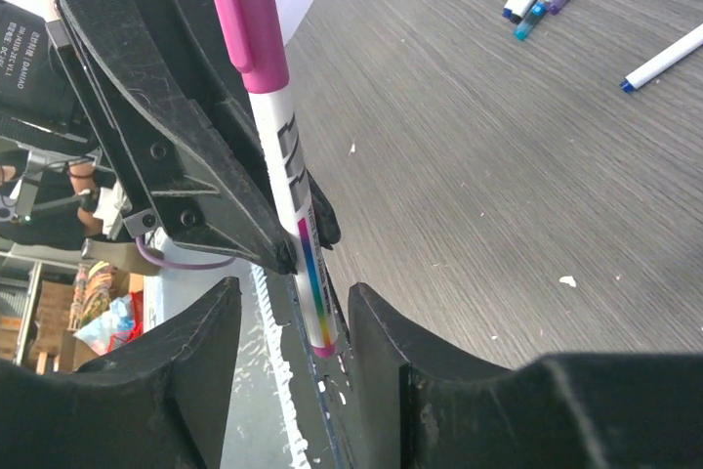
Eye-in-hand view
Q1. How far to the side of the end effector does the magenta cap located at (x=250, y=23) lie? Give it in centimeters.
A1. 0.7 centimetres to the left.

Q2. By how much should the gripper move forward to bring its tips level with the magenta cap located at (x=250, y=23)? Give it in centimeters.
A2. Approx. 0.7 centimetres.

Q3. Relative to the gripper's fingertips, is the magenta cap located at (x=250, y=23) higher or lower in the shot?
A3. Higher.

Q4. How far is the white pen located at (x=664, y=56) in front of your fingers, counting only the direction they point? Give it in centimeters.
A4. Approx. 15.8 centimetres.

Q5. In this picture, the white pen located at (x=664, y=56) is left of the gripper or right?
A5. Right.

